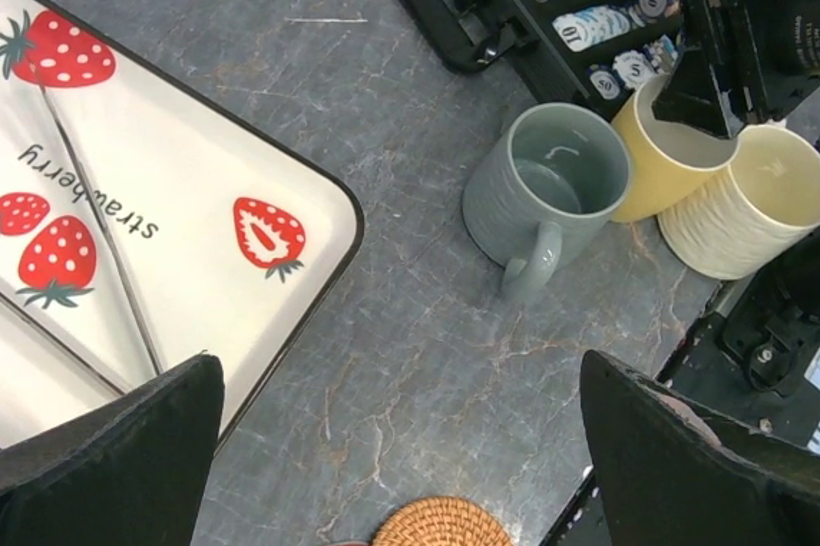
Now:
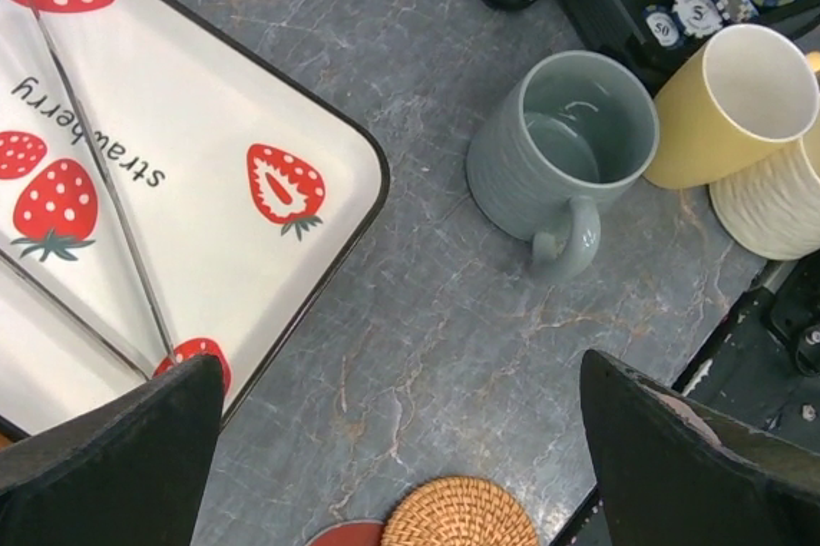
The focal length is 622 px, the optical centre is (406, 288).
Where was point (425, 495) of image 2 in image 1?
[407, 515]
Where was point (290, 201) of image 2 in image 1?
[273, 247]
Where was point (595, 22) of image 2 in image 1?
[545, 80]
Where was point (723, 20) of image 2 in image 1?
[657, 75]
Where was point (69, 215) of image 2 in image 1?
[70, 266]
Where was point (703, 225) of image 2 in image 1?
[655, 257]
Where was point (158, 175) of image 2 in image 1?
[152, 228]
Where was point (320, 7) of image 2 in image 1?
[297, 76]
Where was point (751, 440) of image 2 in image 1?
on the gripper
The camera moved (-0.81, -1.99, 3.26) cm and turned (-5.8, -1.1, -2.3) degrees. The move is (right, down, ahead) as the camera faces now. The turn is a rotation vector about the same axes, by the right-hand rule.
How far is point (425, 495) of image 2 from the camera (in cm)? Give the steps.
In image 1: (407, 515)
Lens distortion: small
Corrected for the turn = (407, 515) rotated by (5.8, 1.1, 2.3) degrees = (411, 446)
Disparity in y = 446 - 495 = -49 px
Pixels from centre = 446 - 288 = 158 px
Depth = (focal length * move down - pixels from centre * move ahead) / disparity = (622 * (-1.99) - 158 * 3.26) / (-49) = (-1237.78 - 515.08) / (-49) = -1752.86 / (-49) = 35.8 cm
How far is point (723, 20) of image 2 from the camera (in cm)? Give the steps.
In image 1: (657, 75)
Lens distortion: small
Corrected for the turn = (657, 75) rotated by (5.8, 1.1, 2.3) degrees = (692, 11)
Disparity in x = 692 - 723 = -31 px
Pixels from centre = 692 - 406 = 286 px
Depth = (focal length * move right - pixels from centre * move ahead) / disparity = (622 * (-0.81) - 286 * 3.26) / (-31) = (-503.82 - 932.36) / (-31) = -1436.18 / (-31) = 46.3 cm
